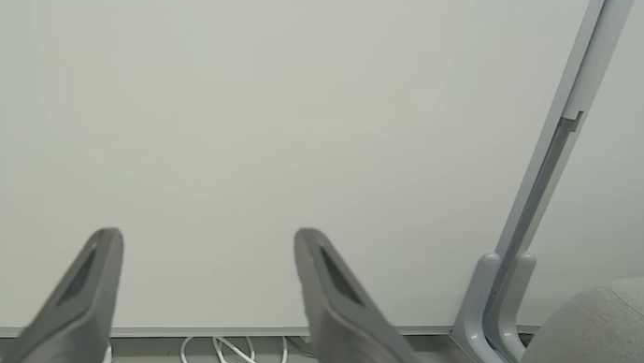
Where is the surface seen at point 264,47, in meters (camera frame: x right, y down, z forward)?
(-0.078, -0.179, 0.619)

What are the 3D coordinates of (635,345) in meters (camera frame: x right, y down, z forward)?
(0.340, 0.182, 0.560)

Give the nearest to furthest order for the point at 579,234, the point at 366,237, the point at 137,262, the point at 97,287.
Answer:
the point at 97,287, the point at 137,262, the point at 366,237, the point at 579,234

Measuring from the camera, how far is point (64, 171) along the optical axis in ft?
1.911

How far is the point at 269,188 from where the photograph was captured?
696 millimetres

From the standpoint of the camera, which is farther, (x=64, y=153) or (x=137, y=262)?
(x=137, y=262)

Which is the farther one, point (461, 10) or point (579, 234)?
point (579, 234)

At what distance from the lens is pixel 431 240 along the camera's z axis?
0.835 meters

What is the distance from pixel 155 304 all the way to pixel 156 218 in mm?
158

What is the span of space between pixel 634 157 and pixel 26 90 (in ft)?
3.219

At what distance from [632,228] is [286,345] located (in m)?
0.685

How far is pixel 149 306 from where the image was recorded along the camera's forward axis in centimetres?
70.2

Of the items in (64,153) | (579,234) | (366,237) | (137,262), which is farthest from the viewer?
(579,234)

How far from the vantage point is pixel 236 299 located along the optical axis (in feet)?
2.466

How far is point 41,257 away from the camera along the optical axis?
24.12 inches

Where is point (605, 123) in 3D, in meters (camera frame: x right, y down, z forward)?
(0.455, -0.092, 0.853)

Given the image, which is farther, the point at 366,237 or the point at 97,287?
the point at 366,237

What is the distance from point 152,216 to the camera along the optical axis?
25.58 inches

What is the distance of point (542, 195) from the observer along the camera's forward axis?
875mm

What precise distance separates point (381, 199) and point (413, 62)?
21.3cm

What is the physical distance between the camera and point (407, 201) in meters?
0.786

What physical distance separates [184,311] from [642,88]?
0.827m

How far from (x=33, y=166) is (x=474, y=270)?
764 millimetres
